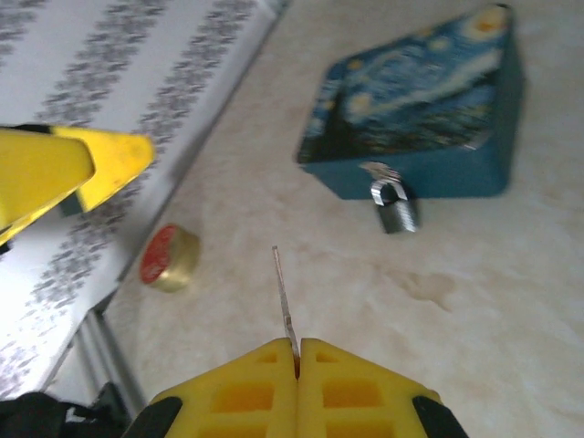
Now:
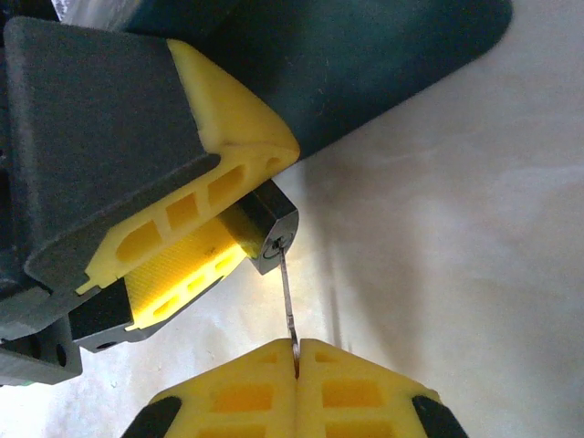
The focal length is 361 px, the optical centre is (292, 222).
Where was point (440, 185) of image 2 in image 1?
[544, 296]
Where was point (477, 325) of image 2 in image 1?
[555, 356]
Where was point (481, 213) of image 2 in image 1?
[562, 313]
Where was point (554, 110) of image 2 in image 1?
out of view
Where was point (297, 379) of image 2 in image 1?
on the gripper
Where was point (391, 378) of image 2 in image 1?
on the gripper
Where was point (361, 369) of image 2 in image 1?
on the gripper
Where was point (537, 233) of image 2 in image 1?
out of view
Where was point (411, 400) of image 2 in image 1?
on the gripper
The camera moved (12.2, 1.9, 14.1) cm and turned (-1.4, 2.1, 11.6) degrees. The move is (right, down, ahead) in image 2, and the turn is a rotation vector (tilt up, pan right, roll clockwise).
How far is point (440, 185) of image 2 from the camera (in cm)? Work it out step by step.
Match in image 1: (544, 296)
Lens distortion: small
Without the rotation = (544, 296) rotated by (1.4, -2.1, -11.6) degrees = (533, 236)
Parallax in x = 533 - 440 = 93 px
Pixels from centre = 533 - 292 = 241 px
Depth = (focal length · move right - pixels from centre · move ahead) / parallax = (361 · 12.2 - 241 · 14.1) / 93 = (4404.2 - 3398.1) / 93 = 1006.1 / 93 = 10.8 cm
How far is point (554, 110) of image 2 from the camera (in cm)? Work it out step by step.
Match in image 1: out of view, so can't triangulate
Depth by eye ≈ 8.5 cm
